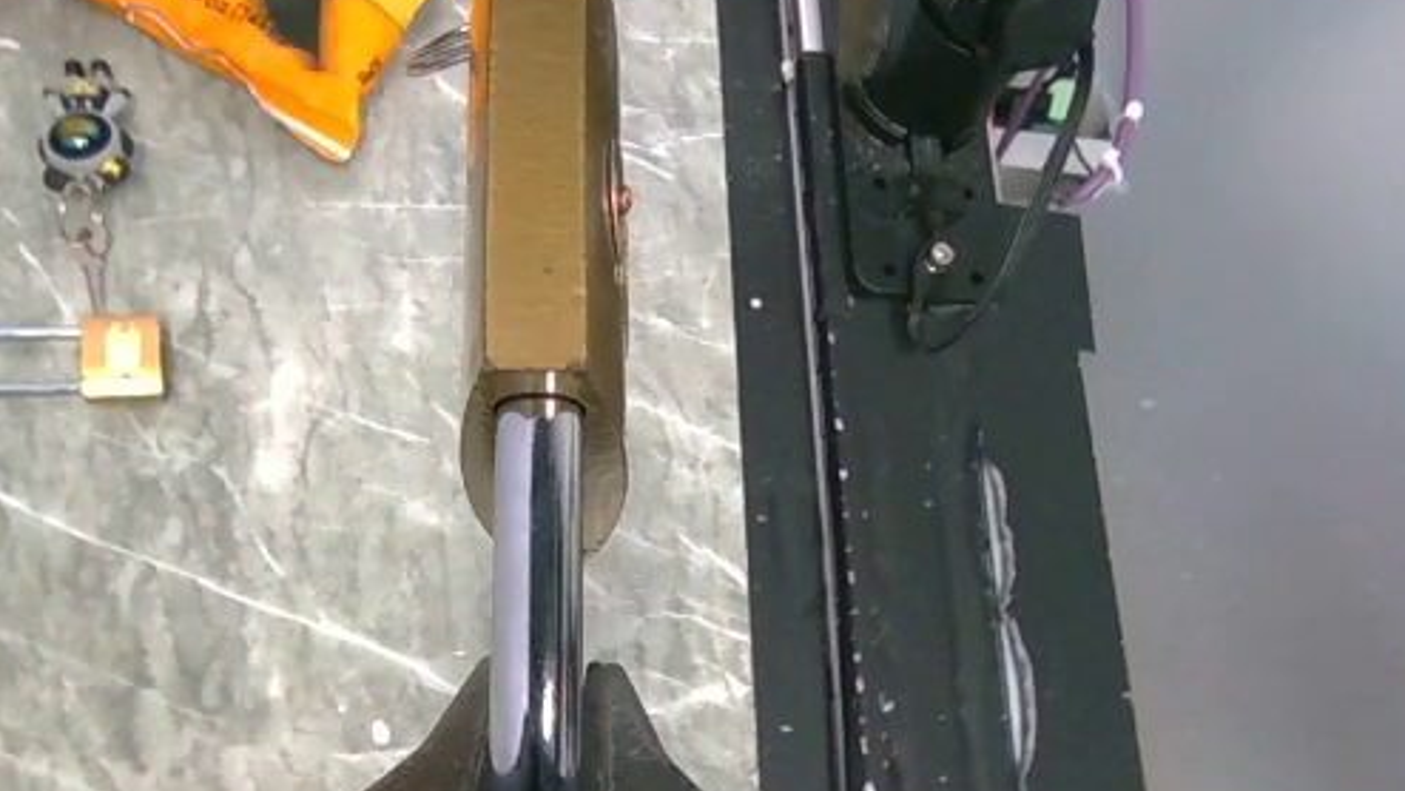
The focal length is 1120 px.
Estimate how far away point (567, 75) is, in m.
0.097
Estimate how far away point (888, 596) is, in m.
0.429
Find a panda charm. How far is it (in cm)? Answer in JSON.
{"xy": [83, 149], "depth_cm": 38.4}
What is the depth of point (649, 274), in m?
0.443
